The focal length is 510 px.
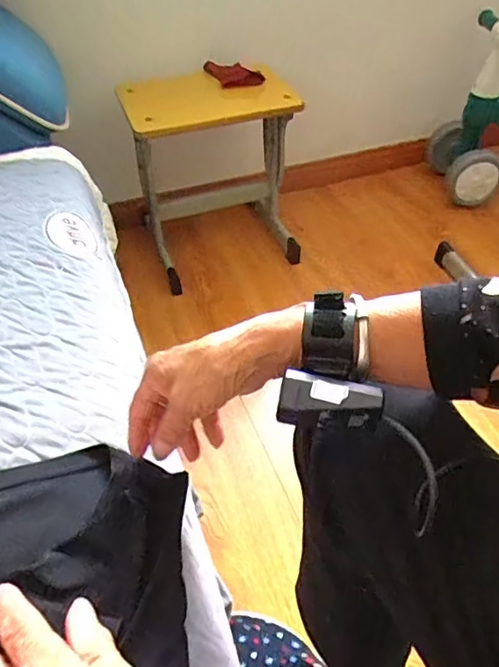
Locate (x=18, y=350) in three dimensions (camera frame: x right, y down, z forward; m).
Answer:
(-0.239, 0.018, 0.532)

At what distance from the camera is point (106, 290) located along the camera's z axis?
0.638m

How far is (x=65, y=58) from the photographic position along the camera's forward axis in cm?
162.5

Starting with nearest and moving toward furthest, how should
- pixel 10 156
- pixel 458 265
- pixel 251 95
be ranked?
pixel 10 156 → pixel 251 95 → pixel 458 265

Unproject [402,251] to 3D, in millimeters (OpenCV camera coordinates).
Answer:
(417, -224, 1397)

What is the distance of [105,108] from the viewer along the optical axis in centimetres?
173.3

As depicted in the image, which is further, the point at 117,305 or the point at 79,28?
the point at 79,28

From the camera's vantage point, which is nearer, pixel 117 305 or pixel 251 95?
pixel 117 305

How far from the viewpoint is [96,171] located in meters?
1.908

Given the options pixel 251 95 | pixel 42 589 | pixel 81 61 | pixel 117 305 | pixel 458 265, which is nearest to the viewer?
pixel 42 589

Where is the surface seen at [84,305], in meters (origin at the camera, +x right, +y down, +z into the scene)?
(-0.190, -0.032, 0.592)

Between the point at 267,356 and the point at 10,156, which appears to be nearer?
the point at 267,356

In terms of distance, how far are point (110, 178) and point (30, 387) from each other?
1537mm

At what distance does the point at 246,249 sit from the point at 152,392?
0.958 meters

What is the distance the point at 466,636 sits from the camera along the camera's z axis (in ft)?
1.171

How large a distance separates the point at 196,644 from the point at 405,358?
24.9 cm

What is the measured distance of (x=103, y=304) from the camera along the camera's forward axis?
2.000 feet

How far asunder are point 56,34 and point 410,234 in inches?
47.49

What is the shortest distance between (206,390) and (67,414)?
18.2 centimetres

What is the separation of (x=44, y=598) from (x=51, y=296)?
34.1 cm

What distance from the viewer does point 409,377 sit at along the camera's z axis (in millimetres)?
368

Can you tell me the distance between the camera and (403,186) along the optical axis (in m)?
1.511

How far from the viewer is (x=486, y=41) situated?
1371 mm
